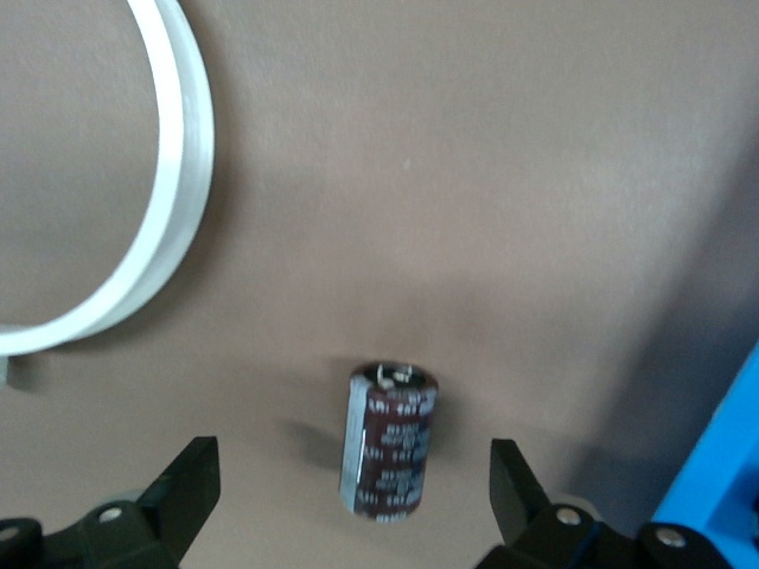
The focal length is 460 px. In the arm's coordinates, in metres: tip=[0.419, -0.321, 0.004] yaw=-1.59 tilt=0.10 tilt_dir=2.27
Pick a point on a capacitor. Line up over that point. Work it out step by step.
Capacitor: pixel (390, 441)
Going straight down, the gripper lands at: (354, 463)
Gap right in the picture ~ 0.015 m
Gap up in the picture ~ 0.016 m
Picture right, in the arm's axes = (cos(yaw), sin(yaw)) = (cos(-1.59), sin(-1.59)) = (-0.019, -1.000)
Picture up, in the arm's axes = (-sin(yaw), cos(yaw)) = (1.000, -0.019)
Move = gap right * picture right + gap up * picture up = 0.015 * (-0.019, -1.000) + 0.016 * (1.000, -0.019) = (0.016, -0.015) m
Goal = tip + move = (0.419, -0.321) + (0.016, -0.015) = (0.435, -0.336) m
Length of the move = sqrt(0.016**2 + (-0.015)**2) = 0.022 m
Already lined up (within 0.02 m)? 0.022 >= 0.02, so no
